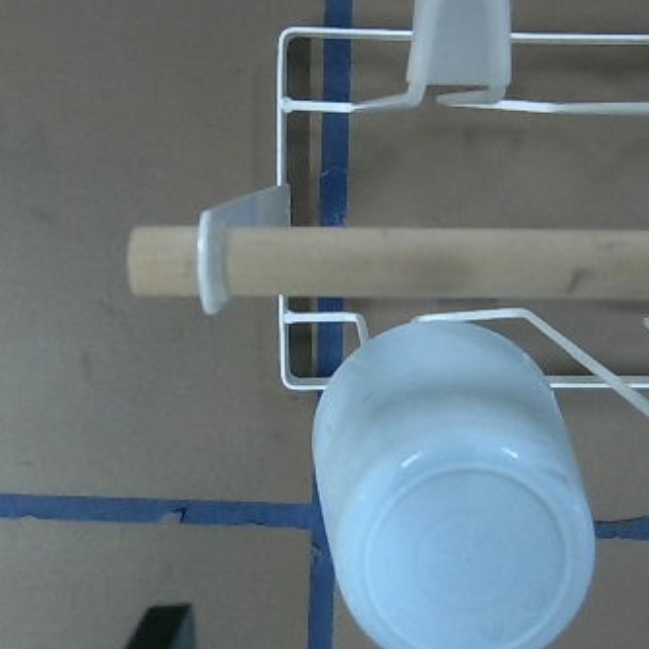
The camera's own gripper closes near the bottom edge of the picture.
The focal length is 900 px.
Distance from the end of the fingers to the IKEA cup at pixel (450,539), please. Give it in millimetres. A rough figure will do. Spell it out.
Thirty-one millimetres

